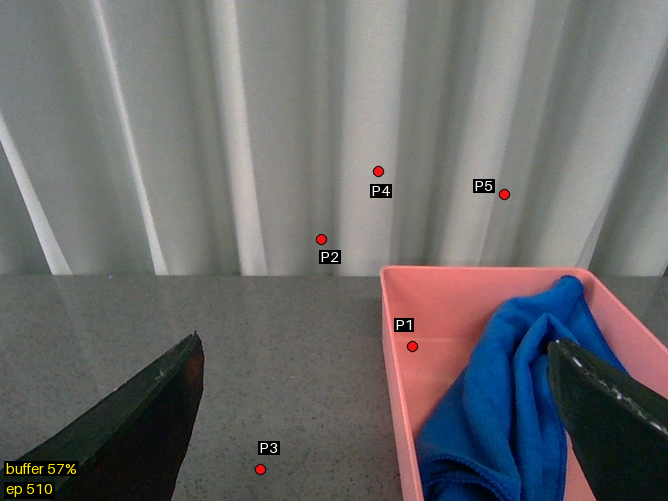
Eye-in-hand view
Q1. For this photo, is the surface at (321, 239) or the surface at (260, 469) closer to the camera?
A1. the surface at (260, 469)

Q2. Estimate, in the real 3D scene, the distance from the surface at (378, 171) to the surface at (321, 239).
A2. 15.1 centimeters

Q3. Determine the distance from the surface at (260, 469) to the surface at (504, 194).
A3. 47.5 centimeters

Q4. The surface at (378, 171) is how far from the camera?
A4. 58.6 centimeters

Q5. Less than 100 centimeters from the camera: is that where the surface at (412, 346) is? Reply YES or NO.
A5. YES

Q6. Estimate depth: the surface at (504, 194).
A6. 59.6 centimeters

